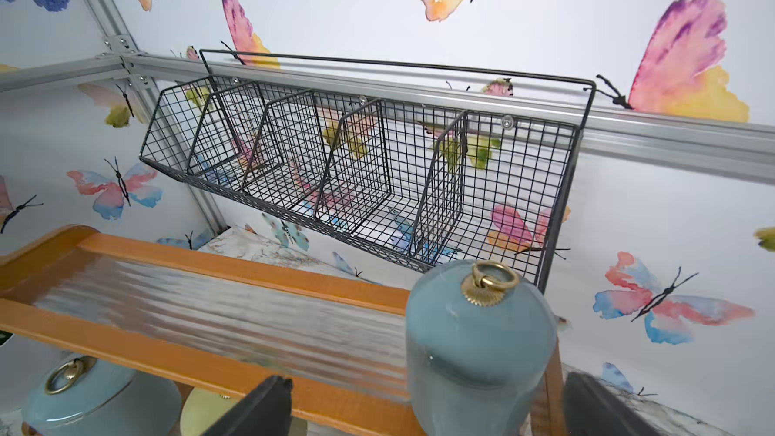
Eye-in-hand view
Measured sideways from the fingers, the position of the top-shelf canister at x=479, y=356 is 2.6 centimeters right.
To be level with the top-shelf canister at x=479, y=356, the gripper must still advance 3.1 centimeters.
